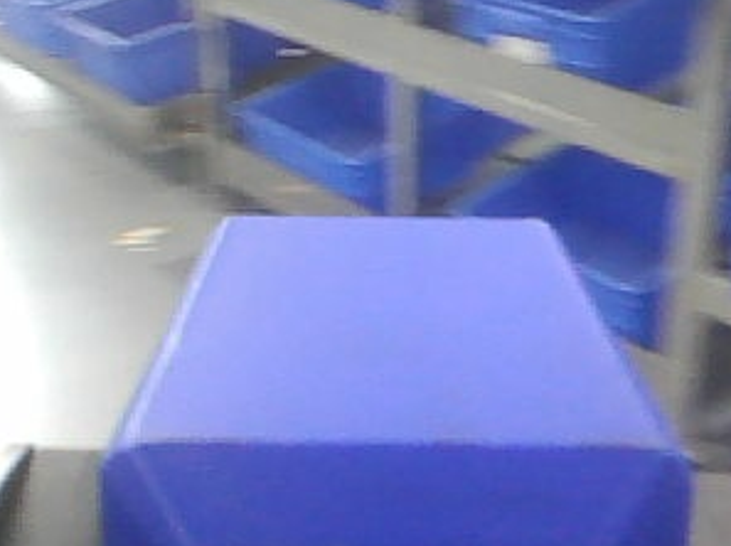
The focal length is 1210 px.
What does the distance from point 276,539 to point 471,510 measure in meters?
0.014

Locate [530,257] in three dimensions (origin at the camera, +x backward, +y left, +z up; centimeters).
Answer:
(-12.5, -1.7, 0.2)

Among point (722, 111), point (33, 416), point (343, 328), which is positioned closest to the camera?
point (343, 328)

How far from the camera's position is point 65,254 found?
2.735 meters

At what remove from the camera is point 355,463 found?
0.286ft

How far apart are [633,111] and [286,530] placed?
1694 mm

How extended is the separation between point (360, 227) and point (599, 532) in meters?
0.058

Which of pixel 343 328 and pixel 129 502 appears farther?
pixel 343 328

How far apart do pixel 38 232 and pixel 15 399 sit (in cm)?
72.5

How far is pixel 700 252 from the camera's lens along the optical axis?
170.3 centimetres

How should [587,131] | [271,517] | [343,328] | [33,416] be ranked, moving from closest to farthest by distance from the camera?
[271,517] → [343,328] → [587,131] → [33,416]

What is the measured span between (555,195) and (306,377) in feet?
6.941

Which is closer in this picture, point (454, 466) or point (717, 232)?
point (454, 466)

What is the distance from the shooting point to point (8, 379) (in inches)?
89.18

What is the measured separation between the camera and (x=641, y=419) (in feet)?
0.300

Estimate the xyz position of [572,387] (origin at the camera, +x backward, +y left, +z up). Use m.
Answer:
(-0.096, -0.016, -0.009)

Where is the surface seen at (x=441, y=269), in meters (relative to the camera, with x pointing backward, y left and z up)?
(-0.121, -0.008, 0.000)

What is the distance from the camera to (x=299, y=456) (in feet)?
0.286

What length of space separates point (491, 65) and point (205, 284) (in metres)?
1.855

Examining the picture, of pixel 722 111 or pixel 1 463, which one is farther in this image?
pixel 722 111

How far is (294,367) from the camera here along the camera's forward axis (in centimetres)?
9.9

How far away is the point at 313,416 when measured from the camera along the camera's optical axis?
91 mm

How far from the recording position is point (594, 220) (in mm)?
2145
